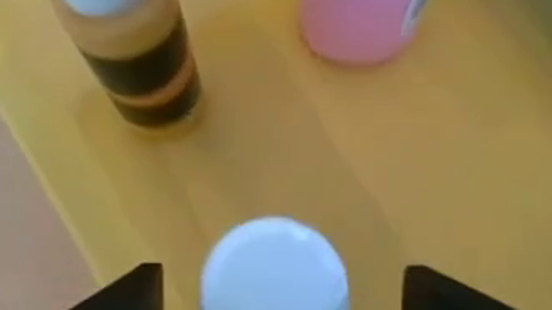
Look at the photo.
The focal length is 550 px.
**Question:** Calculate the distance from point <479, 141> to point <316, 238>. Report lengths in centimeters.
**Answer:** 13.4 centimeters

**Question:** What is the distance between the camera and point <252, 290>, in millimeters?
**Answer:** 95 millimeters

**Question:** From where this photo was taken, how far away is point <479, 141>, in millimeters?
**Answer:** 212 millimeters

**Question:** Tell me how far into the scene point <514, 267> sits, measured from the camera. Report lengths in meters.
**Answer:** 0.196 meters

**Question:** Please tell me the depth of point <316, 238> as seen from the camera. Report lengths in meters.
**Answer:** 0.099 meters

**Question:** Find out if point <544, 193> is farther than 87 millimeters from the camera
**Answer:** yes

